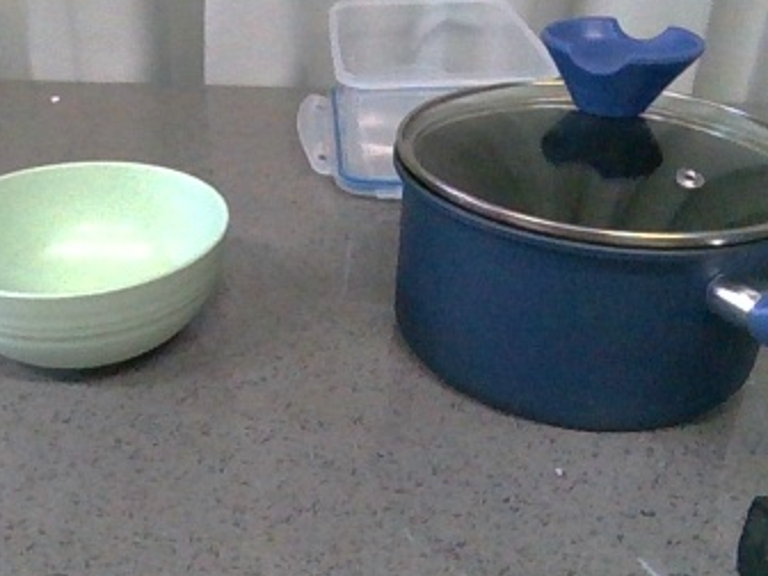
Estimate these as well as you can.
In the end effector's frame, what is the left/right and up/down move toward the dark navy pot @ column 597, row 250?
Right 10.2 centimetres / down 6.7 centimetres.
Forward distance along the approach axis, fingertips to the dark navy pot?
Approx. 20.5 centimetres.
